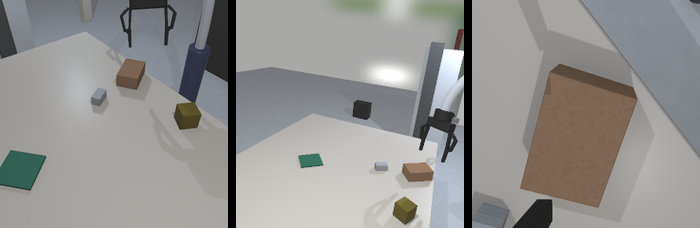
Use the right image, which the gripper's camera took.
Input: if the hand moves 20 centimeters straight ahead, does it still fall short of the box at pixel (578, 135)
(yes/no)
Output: No.
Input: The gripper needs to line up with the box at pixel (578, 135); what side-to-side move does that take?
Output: 5.4 centimeters left.
